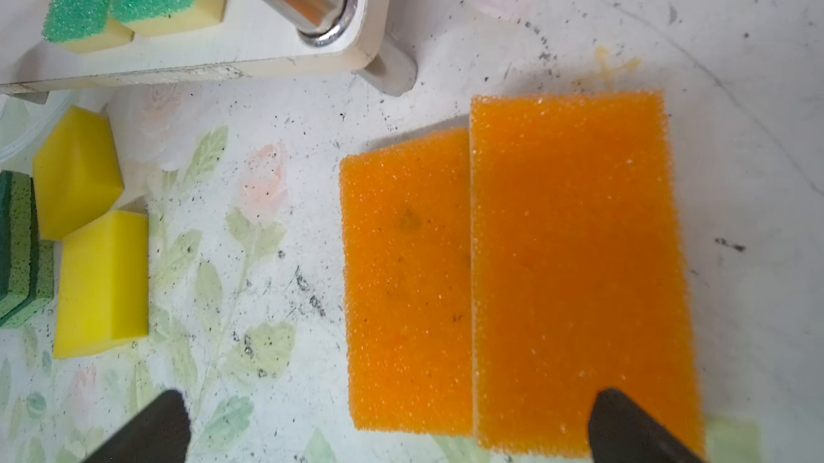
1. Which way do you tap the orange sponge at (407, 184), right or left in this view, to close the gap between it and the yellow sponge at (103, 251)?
Left.
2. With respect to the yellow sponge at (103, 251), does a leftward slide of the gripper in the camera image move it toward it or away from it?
Toward it.
